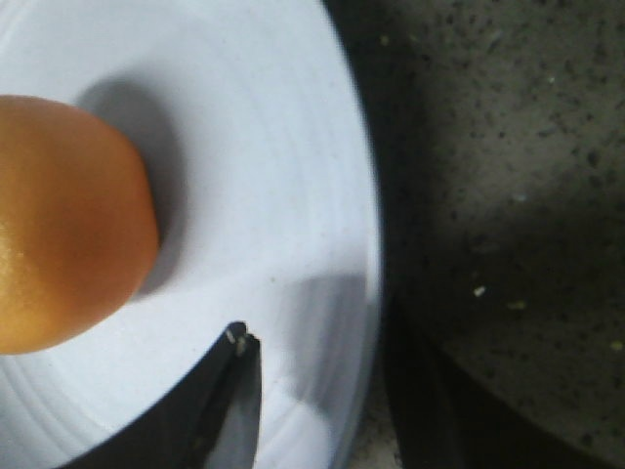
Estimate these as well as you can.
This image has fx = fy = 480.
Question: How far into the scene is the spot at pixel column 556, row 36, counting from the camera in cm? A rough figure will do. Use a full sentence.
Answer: Looking through the camera, the spot at pixel column 556, row 36 is about 10 cm away.

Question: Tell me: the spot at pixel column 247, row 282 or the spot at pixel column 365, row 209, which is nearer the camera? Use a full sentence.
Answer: Looking at the spot at pixel column 247, row 282 and the spot at pixel column 365, row 209, what sits nearer the lens is the spot at pixel column 365, row 209.

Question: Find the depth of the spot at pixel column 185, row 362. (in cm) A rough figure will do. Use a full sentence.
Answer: The z-distance from the camera to the spot at pixel column 185, row 362 is 16 cm.

